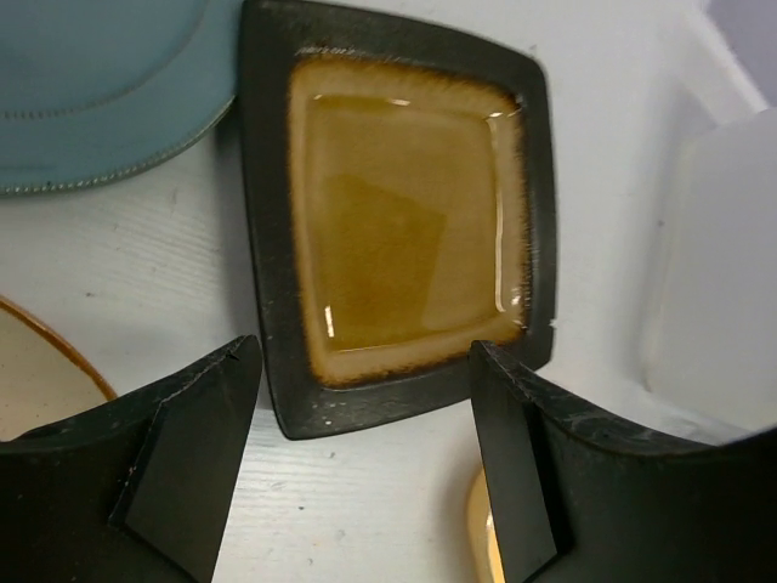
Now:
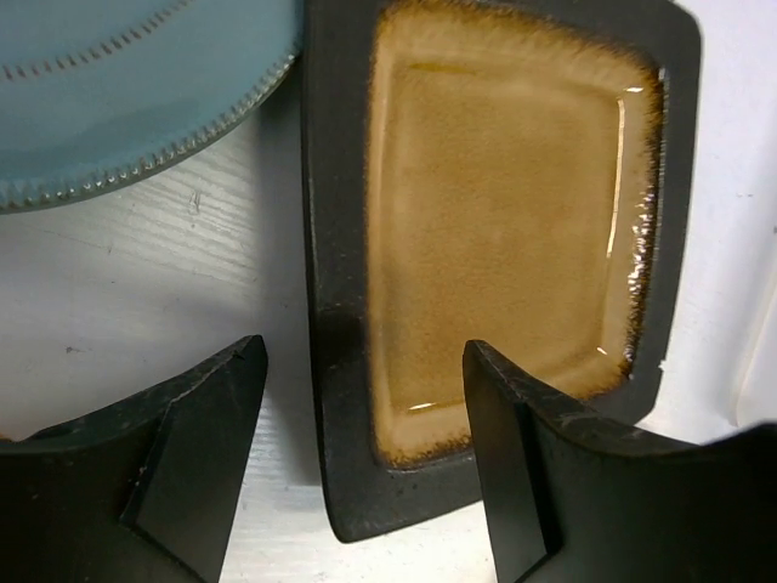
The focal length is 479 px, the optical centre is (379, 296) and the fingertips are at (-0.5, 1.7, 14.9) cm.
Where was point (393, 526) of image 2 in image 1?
[329, 432]
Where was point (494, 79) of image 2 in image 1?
[385, 108]
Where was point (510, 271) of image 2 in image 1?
[415, 248]
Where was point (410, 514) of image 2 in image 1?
[343, 424]
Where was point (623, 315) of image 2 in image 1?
[515, 283]
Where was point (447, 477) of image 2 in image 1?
[371, 399]
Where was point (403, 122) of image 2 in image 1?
[317, 139]
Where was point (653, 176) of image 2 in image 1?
[524, 175]
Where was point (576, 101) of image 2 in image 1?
[453, 122]
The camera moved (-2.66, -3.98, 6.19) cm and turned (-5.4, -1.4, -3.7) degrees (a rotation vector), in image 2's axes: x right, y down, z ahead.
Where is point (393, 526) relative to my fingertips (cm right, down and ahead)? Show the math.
Same point in image 1: (329, 432)
Lens distortion: small
Without the rotation = (329, 432) rotated by (5.4, 1.4, 3.7) degrees = (335, 381)
Disparity in y = 381 - 526 = -145 px
Pixels from centre = 381 - 296 = 85 px
Depth = (focal length × move down - pixels from centre × move ahead) / disparity = (479 × (-3.98) - 85 × 6.19) / (-145) = (-1906.42 - 526.15) / (-145) = -2432.57 / (-145) = 16.8 cm
Right of the camera = (x - centre x) × depth / focal length = (393 - 379) × 16.8 / 479 = 0.5 cm
Down from the camera = (y - centre y) × depth / focal length = (526 - 296) × 16.8 / 479 = 8.1 cm
Offset = (right, down, depth) - fingertips = (0.5, 8.1, 16.8) - (-0.5, 1.7, 14.9) = (1.0, 6.4, 1.9) cm
Between the fingers? no
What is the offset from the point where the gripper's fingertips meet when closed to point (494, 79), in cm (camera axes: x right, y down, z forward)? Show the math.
Same point in image 1: (385, 108)
Lens distortion: small
Without the rotation = (385, 108) rotated by (5.4, 1.4, 3.7) degrees = (411, 55)
Disparity in x = 411 - 494 = -83 px
Pixels from centre = 411 - 379 = 32 px
Depth = (focal length × move right - pixels from centre × move ahead) / disparity = (479 × (-2.66) - 32 × 6.19) / (-83) = (-1274.14 - 198.08) / (-83) = -1472.22 / (-83) = 17.7 cm
Right of the camera = (x - centre x) × depth / focal length = (494 - 379) × 17.7 / 479 = 4.2 cm
Down from the camera = (y - centre y) × depth / focal length = (79 - 296) × 17.7 / 479 = -8.0 cm
Offset = (right, down, depth) - fingertips = (4.2, -8.0, 17.7) - (-0.5, 1.7, 14.9) = (4.7, -9.7, 2.8) cm
Between the fingers? no
